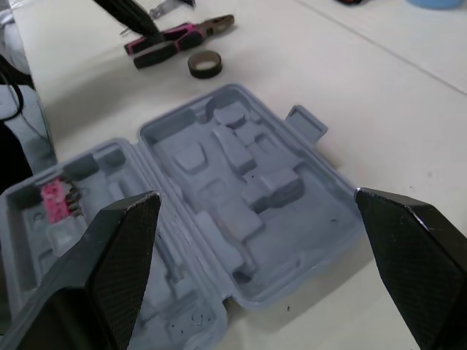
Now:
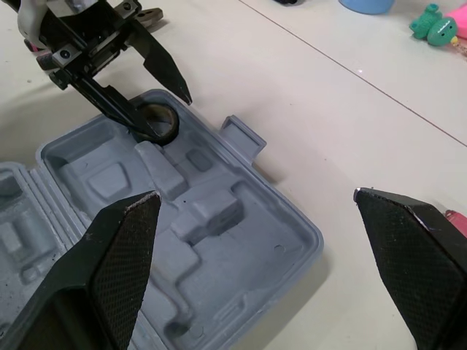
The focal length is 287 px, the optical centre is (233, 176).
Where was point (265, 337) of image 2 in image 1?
[318, 295]
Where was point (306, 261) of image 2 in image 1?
[359, 233]
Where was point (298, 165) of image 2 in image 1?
[357, 153]
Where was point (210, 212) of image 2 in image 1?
[275, 185]
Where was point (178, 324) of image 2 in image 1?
[243, 274]
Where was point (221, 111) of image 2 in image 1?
[288, 102]
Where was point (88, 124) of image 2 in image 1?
[176, 110]
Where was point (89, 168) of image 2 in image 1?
[175, 145]
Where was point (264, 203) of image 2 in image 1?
[323, 183]
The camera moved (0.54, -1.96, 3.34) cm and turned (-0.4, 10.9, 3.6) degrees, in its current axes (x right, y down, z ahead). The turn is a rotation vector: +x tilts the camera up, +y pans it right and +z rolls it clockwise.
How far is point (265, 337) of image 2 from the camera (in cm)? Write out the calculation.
In image 1: (318, 295)
Lens distortion: small
Corrected for the turn = (318, 295) rotated by (0.4, -10.9, -3.6) degrees = (268, 284)
Parallax in y = 284 − 337 = -53 px
Pixels from centre = 284 − 176 = 108 px
Depth = (focal length × move down − pixels from centre × move ahead) ÷ parallax = (287 × (-1.96) − 108 × 3.34) ÷ (-53) = (-562.52 − 360.72) ÷ (-53) = -923.24 ÷ (-53) = 17.4 cm
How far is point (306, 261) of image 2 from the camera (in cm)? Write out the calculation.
In image 1: (359, 233)
Lens distortion: small
Corrected for the turn = (359, 233) rotated by (0.4, -10.9, -3.6) degrees = (301, 222)
Parallax in y = 222 − 261 = -39 px
Pixels from centre = 222 − 176 = 46 px
Depth = (focal length × move down − pixels from centre × move ahead) ÷ parallax = (287 × (-1.96) − 46 × 3.34) ÷ (-39) = (-562.52 − 153.64) ÷ (-39) = -716.16 ÷ (-39) = 18.4 cm
